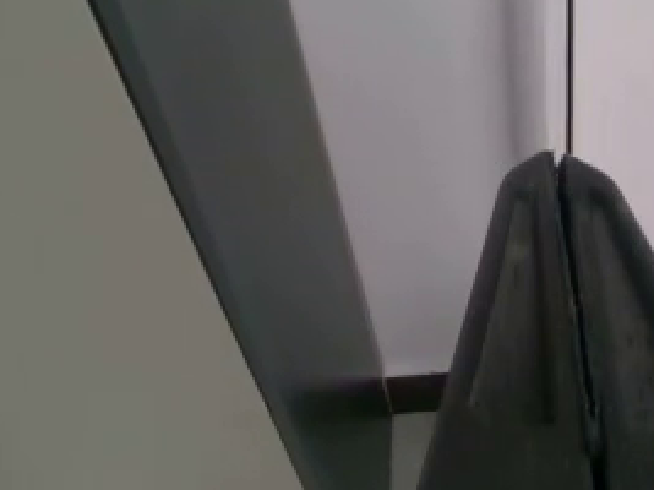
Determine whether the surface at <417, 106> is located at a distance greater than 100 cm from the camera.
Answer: No.
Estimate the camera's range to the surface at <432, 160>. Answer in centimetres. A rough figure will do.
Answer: Around 55 cm.
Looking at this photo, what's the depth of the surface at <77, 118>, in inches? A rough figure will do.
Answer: Around 12 in.
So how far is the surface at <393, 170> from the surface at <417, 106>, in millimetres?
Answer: Around 56 mm.
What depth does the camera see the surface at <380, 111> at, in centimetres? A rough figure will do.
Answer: Around 52 cm.
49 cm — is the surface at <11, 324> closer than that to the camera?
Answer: Yes.
